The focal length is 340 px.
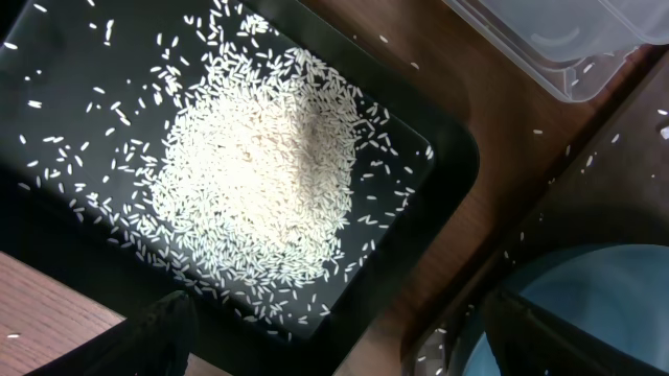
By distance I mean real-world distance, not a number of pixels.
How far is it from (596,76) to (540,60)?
4.1cm

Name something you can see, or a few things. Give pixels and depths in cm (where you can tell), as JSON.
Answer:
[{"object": "clear tub", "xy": [566, 42]}, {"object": "black tray", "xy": [459, 157], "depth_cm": 20.1}]

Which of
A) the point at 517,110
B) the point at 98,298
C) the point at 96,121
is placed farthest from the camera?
the point at 517,110

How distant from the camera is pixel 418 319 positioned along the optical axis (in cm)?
23.9

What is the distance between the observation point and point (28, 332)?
0.218m

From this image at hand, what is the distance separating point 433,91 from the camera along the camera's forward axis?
0.708 ft

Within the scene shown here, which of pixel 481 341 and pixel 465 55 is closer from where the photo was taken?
pixel 481 341

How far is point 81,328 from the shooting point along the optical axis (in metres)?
0.221

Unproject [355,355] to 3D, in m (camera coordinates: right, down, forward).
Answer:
(0.013, 0.118, 0.240)

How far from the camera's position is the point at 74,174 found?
0.202 m

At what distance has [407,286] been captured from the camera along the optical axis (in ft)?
0.769

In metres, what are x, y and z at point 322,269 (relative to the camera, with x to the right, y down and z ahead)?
(-0.010, 0.054, 0.224)

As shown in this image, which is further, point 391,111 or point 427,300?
point 427,300

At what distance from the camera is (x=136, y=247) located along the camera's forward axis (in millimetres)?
212

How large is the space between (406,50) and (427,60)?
0.015 m

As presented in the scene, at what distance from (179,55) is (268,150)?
75 mm

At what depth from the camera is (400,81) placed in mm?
192

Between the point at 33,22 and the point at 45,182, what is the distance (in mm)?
90
